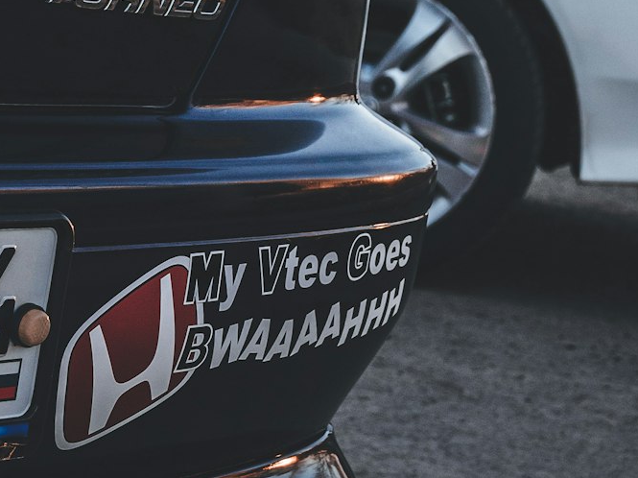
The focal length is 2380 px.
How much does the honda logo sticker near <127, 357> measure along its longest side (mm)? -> 128
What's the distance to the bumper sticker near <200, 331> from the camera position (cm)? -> 137.4
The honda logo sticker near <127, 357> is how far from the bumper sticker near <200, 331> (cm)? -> 5.3
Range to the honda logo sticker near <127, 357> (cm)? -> 134.2
